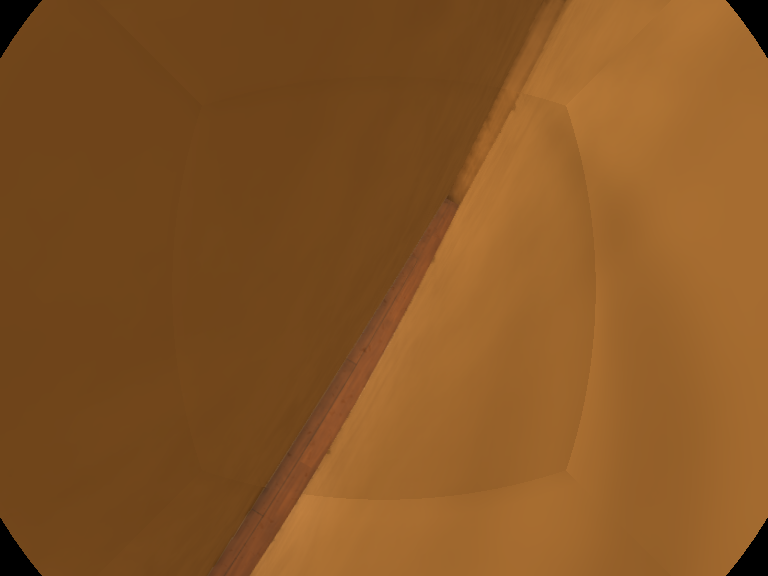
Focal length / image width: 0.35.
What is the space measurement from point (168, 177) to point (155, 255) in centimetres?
4.0

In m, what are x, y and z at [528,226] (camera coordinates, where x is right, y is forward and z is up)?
(0.161, 0.266, 0.069)

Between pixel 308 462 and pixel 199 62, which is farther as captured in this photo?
pixel 308 462

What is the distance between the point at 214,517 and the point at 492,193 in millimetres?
1150

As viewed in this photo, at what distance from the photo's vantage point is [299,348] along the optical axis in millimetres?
465

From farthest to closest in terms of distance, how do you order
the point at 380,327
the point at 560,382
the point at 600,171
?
the point at 380,327 → the point at 600,171 → the point at 560,382

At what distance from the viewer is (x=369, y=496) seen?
0.819 feet

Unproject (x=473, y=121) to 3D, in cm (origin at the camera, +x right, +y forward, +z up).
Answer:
(50.0, 125.0, 93.0)

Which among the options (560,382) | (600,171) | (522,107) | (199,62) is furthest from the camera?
(522,107)

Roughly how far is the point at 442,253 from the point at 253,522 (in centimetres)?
198.3

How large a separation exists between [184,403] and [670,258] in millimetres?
324

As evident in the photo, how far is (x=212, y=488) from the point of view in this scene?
317 millimetres

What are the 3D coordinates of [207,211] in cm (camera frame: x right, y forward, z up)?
(-9.6, 12.1, 4.2)

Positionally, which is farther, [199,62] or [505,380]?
[505,380]

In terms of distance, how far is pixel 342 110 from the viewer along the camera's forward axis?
0.18 meters

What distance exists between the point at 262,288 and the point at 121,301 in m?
0.14

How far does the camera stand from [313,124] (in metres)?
0.16

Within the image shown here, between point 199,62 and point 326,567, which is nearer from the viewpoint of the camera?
point 199,62

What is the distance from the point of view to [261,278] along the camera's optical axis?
21.9cm

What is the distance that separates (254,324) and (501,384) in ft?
0.75

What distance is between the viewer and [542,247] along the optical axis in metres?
0.20

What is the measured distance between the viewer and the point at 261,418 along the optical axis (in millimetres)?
439

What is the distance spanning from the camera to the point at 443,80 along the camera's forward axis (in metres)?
0.36
